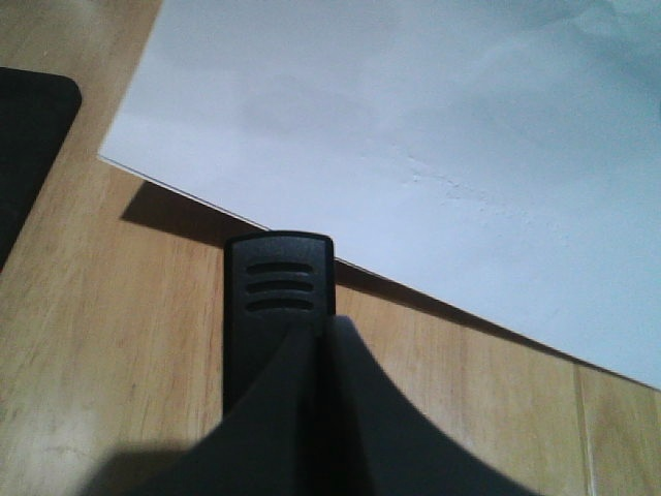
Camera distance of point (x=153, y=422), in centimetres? 21
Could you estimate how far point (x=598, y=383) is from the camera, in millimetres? 211
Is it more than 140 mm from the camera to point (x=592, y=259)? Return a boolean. True
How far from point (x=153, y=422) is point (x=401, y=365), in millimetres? 103
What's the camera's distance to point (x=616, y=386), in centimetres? 21
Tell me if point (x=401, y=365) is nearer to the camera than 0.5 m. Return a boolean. True
